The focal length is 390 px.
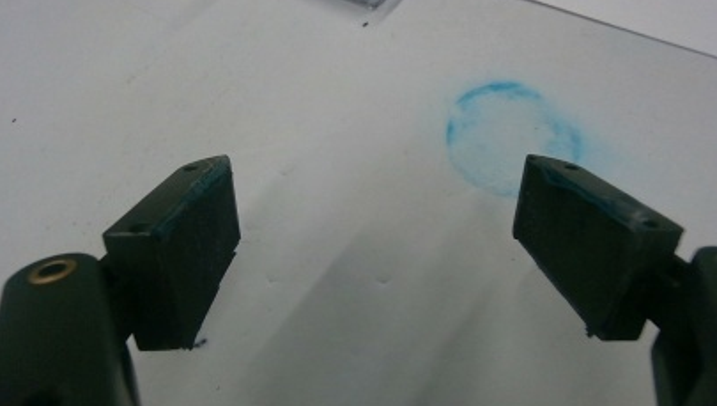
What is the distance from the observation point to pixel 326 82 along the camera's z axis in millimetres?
161

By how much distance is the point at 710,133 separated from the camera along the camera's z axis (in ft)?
0.421

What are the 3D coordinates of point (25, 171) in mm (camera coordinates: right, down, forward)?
(-141, -14, 161)

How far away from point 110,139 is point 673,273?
19.3 cm

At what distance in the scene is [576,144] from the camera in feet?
0.437

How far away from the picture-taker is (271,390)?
111 mm

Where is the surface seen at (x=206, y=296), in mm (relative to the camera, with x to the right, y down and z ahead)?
(-34, 21, 85)

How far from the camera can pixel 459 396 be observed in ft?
0.342

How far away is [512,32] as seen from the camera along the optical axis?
0.525 ft

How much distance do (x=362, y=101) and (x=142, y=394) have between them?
12.5 centimetres

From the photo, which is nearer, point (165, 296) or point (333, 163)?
point (165, 296)

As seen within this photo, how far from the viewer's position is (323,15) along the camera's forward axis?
0.181m

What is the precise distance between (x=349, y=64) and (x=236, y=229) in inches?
3.72

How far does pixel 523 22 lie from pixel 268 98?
0.112m

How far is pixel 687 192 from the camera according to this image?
120 millimetres

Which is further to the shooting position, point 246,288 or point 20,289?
point 246,288

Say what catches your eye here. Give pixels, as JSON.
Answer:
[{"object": "smudged blue ink ring", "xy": [514, 151]}]

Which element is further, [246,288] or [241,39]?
[241,39]
